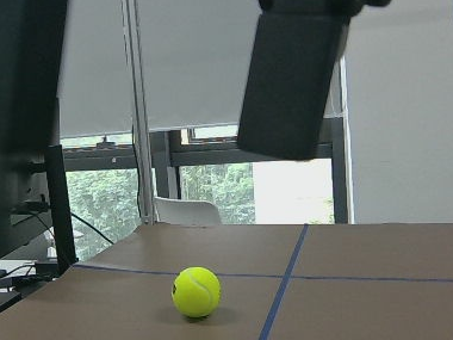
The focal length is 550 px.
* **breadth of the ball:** 2.5 inches
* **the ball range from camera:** 29.1 inches
